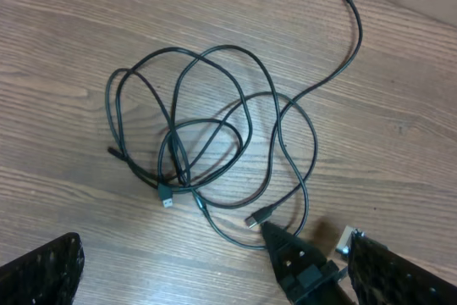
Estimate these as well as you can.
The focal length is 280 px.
Measure the gap from the fingertips to the small plug at <165, 191>. Reply in plain English.

About 10.8 inches straight-line.

